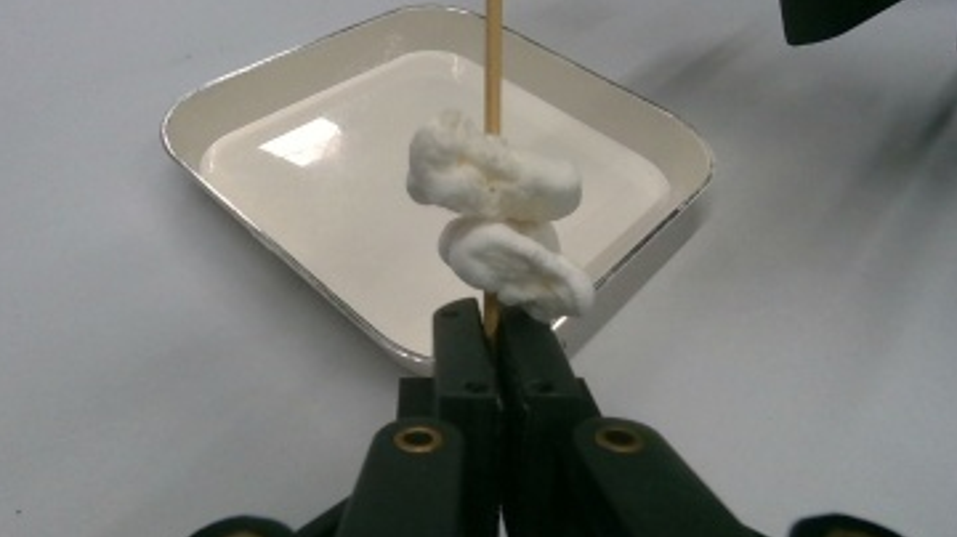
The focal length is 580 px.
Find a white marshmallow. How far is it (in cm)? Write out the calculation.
Location: (498, 253)
Endpoints: (448, 228), (591, 293)
Span in the image = √((591 - 448)² + (293 - 228)²) = 157 px
Physical span ≈ 2.5 cm
Depth = focal length · physical span / span in the image = 580 · 2.5 / 157 = 9.2 cm
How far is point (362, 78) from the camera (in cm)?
24.3
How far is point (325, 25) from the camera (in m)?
0.274
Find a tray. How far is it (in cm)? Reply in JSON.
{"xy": [285, 134], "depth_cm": 21.6}
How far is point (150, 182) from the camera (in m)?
0.197
